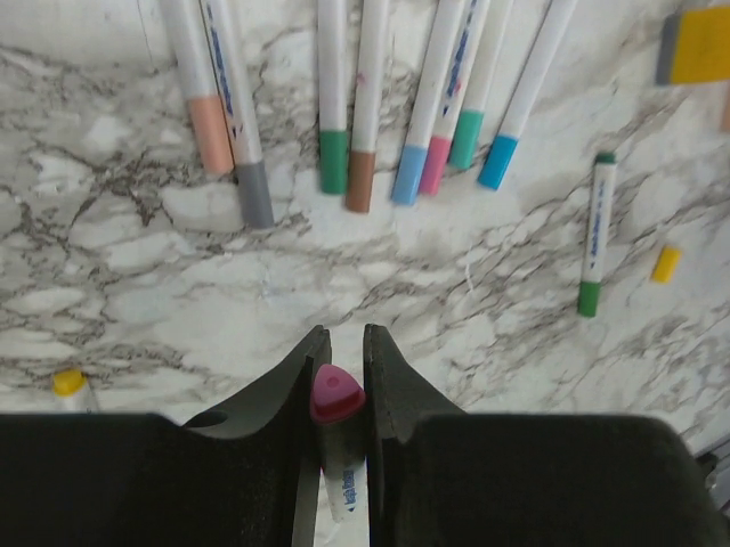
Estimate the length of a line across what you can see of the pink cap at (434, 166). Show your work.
Physical size ≈ 3.0 cm
Edge pixels: (428, 194), (441, 138)
Size in pixels = √((441 - 428)² + (194 - 138)²) = 57 px
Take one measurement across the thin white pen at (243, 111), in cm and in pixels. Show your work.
Physical size ≈ 1.2 cm
Edge pixels: (226, 115), (254, 110)
Size in pixels = √((254 - 226)² + (115 - 110)²) = 28 px
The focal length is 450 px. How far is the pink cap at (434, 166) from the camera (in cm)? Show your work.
Depth = focal length · physical size / size in pixels = 450 · 3.0 / 57 = 23.7 cm
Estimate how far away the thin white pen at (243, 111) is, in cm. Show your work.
Depth = focal length · physical size / size in pixels = 450 · 1.2 / 28 = 19.3 cm
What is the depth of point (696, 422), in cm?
51.8
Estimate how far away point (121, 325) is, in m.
0.199
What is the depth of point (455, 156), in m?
0.245
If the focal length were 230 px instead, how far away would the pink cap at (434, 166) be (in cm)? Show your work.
Depth = focal length · physical size / size in pixels = 230 · 3.0 / 57 = 12.1 cm
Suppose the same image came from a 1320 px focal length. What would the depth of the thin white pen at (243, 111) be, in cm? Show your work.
Depth = focal length · physical size / size in pixels = 1320 · 1.2 / 28 = 56.6 cm
